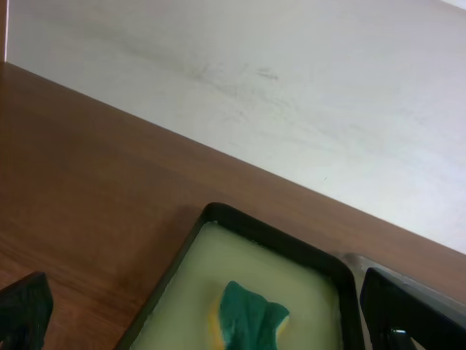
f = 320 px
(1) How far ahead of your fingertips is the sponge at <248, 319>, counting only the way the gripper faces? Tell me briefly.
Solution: 12.9 centimetres or so.
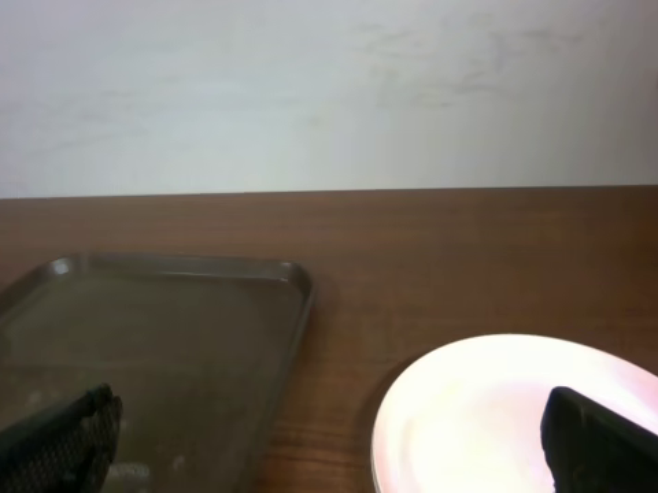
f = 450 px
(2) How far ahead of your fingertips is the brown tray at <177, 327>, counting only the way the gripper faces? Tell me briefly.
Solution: 24.6 centimetres or so.
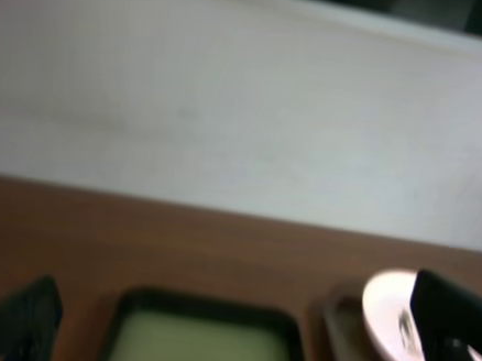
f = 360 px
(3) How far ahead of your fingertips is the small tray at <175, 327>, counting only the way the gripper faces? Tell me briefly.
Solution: 19.7 centimetres or so.
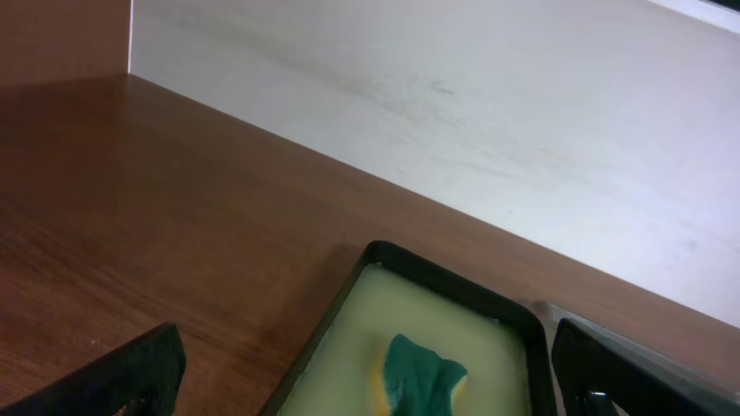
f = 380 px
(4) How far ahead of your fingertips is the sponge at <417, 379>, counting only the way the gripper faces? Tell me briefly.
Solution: 12.9 centimetres or so.
